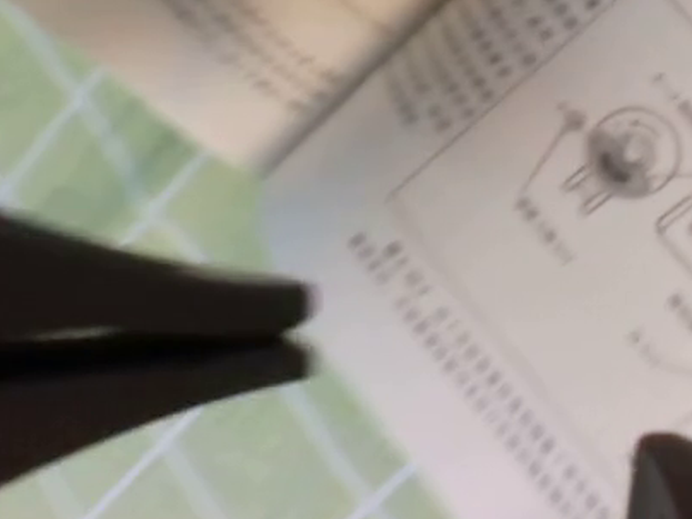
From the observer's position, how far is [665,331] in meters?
0.204

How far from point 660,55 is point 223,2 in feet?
0.315

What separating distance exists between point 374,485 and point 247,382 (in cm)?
11.5

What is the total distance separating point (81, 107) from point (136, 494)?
0.351 ft

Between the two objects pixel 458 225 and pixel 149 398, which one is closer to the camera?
pixel 149 398

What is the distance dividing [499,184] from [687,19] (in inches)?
1.82

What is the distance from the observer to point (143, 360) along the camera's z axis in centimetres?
13.2

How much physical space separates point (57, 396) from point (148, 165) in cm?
15.7

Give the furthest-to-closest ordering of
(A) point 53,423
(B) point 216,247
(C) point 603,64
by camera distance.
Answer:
1. (B) point 216,247
2. (C) point 603,64
3. (A) point 53,423

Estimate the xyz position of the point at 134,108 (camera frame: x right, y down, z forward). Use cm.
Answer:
(-5.7, -4.0, 27.5)

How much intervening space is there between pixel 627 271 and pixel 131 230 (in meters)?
0.136

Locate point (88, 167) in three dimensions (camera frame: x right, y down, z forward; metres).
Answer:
(-0.071, -0.025, 0.282)

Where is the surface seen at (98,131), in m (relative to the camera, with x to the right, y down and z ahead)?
(-0.067, -0.035, 0.280)

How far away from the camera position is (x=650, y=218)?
0.202 meters

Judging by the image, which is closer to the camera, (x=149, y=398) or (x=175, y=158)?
(x=149, y=398)

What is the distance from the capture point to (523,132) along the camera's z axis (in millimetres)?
208

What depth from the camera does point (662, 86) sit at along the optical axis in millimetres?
199

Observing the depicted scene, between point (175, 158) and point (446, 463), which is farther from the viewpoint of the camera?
point (175, 158)

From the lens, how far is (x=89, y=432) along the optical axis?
0.127 m

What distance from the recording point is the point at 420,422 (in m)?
0.223

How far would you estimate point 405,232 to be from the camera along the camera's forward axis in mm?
218

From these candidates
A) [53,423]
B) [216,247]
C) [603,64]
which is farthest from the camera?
[216,247]

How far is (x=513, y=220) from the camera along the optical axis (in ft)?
0.691
